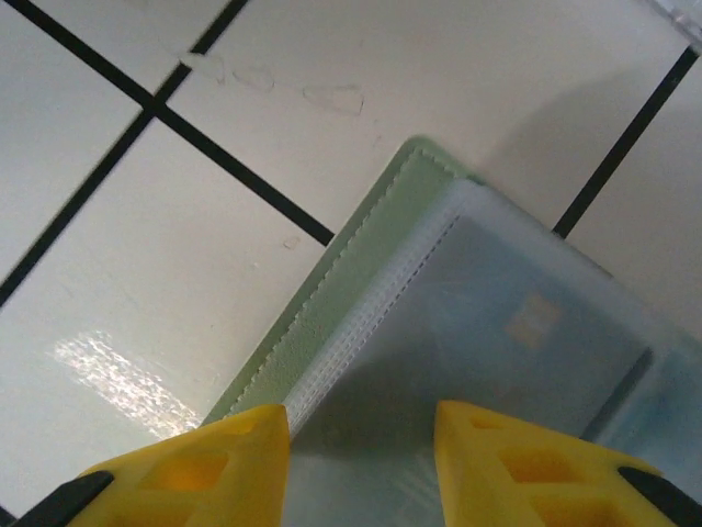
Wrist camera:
viewer distance to point (269, 481) (millimetres): 77
point (572, 370) distance from viewpoint (millimetres): 96
point (582, 230) camera range (millimetres): 108
point (343, 223) range from camera (millimetres): 107
point (679, 262) z-depth (millimetres): 109
point (437, 438) depth value (millimetres): 92
